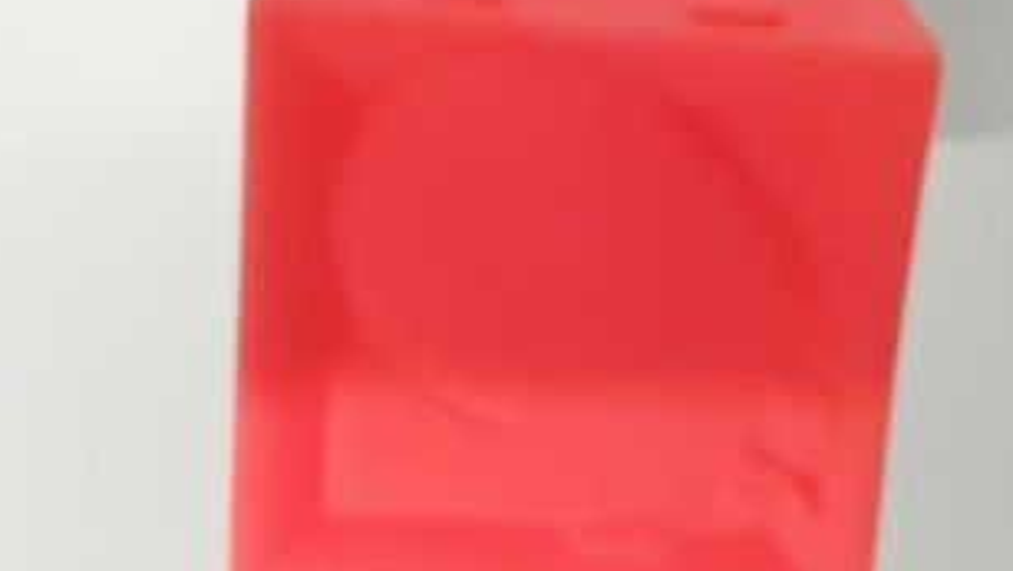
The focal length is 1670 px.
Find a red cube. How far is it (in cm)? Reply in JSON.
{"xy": [588, 136], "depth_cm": 13.5}
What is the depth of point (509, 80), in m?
0.133
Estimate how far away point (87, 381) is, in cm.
25.7
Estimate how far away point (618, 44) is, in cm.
13.4
